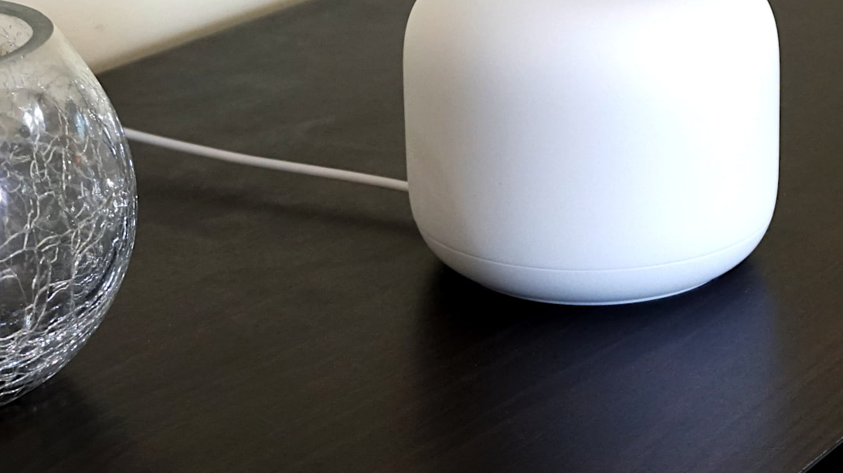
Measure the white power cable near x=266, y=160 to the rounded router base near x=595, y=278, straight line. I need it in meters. 0.149 metres.
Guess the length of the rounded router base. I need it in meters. 0.087 metres.
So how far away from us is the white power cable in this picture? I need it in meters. 0.633 metres.
